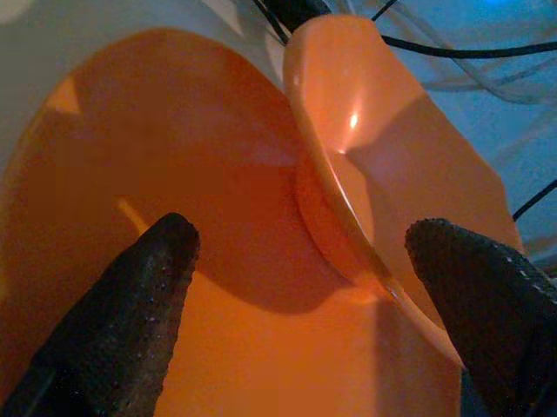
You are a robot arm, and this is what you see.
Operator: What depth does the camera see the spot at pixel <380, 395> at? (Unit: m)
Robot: ~0.156 metres
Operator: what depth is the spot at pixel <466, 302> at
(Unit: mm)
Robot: ~78 millimetres
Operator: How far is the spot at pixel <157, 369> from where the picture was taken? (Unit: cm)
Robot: ~7.2 centimetres
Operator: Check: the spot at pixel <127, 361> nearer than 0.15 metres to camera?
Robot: yes
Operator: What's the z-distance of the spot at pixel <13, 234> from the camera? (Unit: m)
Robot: ~0.077 metres
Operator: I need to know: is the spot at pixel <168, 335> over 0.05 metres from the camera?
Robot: yes
